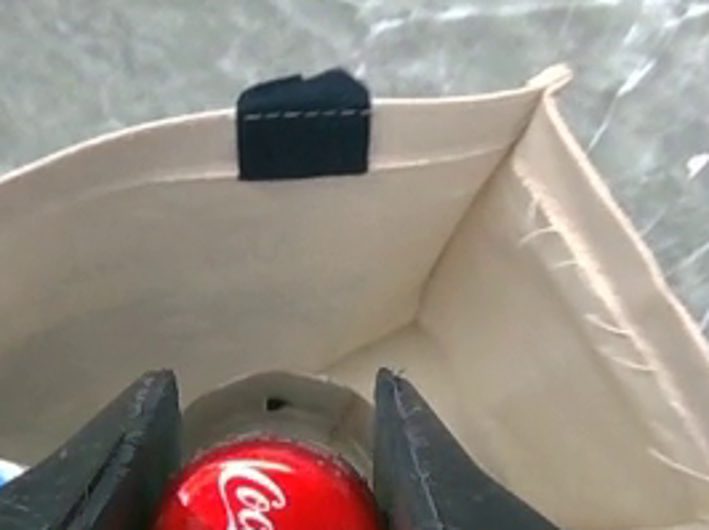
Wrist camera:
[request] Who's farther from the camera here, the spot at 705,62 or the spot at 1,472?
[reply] the spot at 705,62
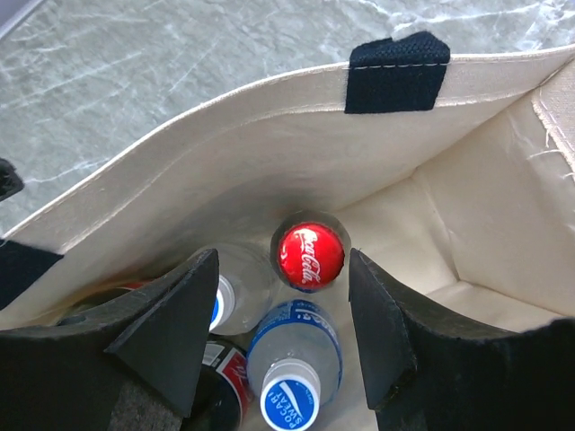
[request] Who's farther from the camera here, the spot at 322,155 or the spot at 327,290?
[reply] the spot at 327,290
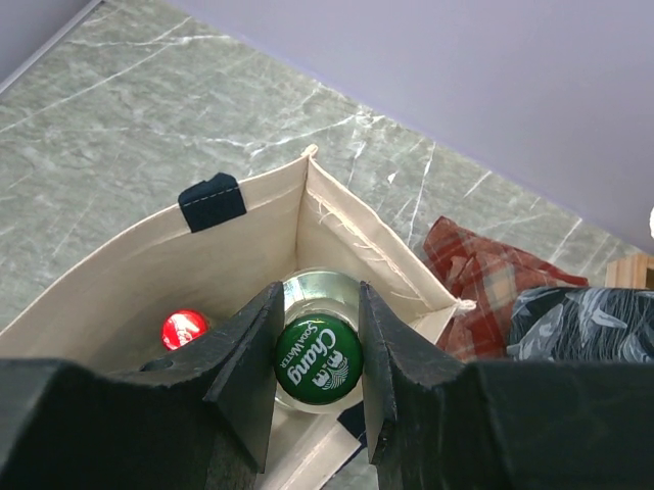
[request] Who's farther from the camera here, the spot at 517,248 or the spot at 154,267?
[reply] the spot at 517,248
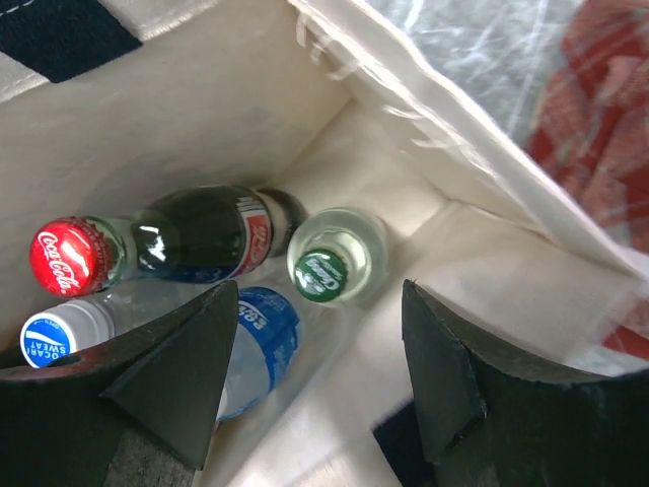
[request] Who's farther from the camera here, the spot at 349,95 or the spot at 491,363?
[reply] the spot at 349,95
